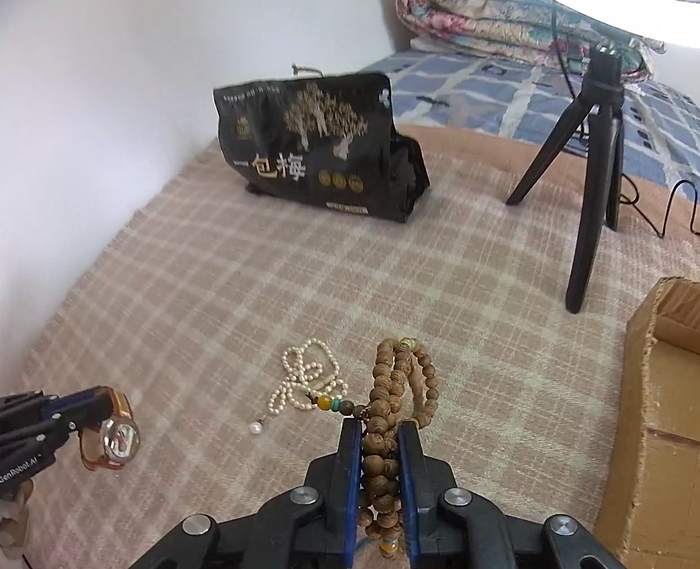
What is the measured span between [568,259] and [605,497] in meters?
0.20

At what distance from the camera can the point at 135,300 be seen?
0.35 metres

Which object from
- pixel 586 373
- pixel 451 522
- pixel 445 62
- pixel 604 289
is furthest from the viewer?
pixel 445 62

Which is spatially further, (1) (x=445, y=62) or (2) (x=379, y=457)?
(1) (x=445, y=62)

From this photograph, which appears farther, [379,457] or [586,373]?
[586,373]

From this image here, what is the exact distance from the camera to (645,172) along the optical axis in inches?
14.00

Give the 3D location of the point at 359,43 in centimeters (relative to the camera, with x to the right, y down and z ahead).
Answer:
(1.2, -67.3, 79.6)

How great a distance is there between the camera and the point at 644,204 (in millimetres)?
292

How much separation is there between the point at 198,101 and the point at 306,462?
0.60 meters

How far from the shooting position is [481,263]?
0.28 metres

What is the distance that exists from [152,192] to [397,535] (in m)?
0.60

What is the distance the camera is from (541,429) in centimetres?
18.0

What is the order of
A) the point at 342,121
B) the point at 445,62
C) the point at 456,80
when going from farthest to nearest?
the point at 445,62
the point at 456,80
the point at 342,121

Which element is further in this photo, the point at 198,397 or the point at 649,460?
the point at 198,397

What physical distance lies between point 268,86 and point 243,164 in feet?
0.37

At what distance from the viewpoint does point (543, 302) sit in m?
0.24

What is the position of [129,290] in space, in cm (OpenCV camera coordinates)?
(-26.6, -0.3, 36.1)

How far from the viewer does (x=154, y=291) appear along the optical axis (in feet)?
1.14

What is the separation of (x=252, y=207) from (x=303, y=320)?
19.3 cm

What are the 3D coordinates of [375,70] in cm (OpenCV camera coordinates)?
(5.6, -57.9, 80.8)

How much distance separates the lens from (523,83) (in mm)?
608

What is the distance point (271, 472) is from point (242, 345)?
0.11 metres

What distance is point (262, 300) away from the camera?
11.79 inches
